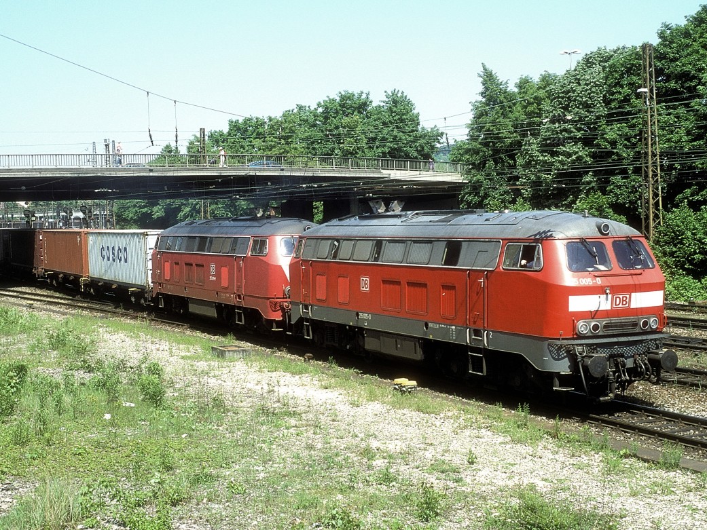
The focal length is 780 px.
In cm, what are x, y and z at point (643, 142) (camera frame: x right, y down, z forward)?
(1443, -612, 3853)

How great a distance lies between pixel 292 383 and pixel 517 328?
5.91 metres

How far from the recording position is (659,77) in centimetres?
4887

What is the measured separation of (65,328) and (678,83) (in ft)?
126

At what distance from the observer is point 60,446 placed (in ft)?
40.5

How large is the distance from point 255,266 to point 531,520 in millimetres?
16970

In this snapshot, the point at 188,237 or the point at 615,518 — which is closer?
the point at 615,518

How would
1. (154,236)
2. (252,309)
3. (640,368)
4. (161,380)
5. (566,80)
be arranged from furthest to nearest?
(566,80), (154,236), (252,309), (161,380), (640,368)

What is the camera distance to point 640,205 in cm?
4640

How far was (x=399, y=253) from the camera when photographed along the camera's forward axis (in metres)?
18.3

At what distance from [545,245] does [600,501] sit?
571 cm

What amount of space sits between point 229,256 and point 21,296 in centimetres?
2121

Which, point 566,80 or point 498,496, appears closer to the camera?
point 498,496

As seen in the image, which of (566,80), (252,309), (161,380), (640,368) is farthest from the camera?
(566,80)

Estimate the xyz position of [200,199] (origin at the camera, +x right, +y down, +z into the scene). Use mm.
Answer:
(-12820, -5528, 65492)

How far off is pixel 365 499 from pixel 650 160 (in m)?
30.1

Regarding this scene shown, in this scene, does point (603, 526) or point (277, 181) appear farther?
point (277, 181)

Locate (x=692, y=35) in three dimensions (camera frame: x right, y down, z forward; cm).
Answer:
(2095, -1419, 4785)

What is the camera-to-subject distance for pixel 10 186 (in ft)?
176

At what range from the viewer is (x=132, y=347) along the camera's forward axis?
24063 millimetres

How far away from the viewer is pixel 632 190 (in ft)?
154

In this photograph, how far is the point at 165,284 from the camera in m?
31.2

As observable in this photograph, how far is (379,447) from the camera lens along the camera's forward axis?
1258 cm
